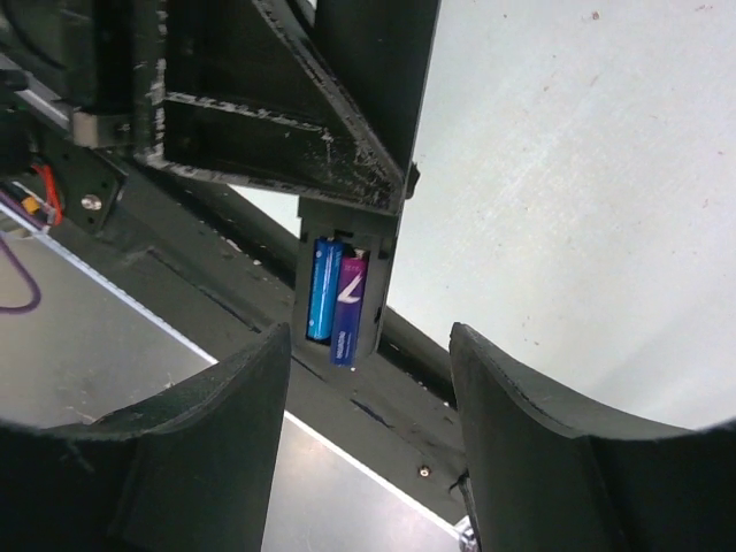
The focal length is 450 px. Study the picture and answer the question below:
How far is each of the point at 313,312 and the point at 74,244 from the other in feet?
1.18

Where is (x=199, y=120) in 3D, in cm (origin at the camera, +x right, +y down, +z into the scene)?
(-5.8, -5.3, 14.9)

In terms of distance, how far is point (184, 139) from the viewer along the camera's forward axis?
5.87 inches

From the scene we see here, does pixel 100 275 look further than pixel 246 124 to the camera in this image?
Yes

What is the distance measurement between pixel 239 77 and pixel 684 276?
0.33m

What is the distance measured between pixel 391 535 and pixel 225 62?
502 mm

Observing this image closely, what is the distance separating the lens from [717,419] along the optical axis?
361mm

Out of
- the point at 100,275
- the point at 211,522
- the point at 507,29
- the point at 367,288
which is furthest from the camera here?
the point at 100,275

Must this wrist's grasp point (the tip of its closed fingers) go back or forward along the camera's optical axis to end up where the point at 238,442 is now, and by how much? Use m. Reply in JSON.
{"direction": "back", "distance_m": 0.060}

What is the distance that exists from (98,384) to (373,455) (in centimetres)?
31.8

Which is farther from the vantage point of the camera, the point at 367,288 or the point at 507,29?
the point at 507,29

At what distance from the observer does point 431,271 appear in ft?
1.19

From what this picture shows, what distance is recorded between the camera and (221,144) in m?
0.15

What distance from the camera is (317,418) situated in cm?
44.6

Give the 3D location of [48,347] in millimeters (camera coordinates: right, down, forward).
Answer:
(-361, 76, 495)

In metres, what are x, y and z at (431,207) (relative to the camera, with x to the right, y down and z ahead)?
(0.045, -0.055, 0.342)

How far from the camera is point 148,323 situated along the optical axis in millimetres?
447

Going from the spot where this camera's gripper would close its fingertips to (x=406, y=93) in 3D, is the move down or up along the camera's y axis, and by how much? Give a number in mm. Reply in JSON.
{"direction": "up", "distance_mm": 75}

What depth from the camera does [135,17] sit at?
12.6 cm

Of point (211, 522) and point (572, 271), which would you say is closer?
point (211, 522)

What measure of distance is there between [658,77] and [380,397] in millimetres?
324

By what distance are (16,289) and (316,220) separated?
0.47 m

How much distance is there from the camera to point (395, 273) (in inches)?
14.60

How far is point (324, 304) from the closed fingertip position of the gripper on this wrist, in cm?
3.4

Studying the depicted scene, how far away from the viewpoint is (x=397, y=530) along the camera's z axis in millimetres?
488

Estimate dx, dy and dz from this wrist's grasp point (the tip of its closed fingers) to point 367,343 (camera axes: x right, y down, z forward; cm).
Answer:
(-0.1, 0.9, 3.4)

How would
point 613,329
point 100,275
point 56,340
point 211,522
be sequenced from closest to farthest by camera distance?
1. point 211,522
2. point 613,329
3. point 100,275
4. point 56,340
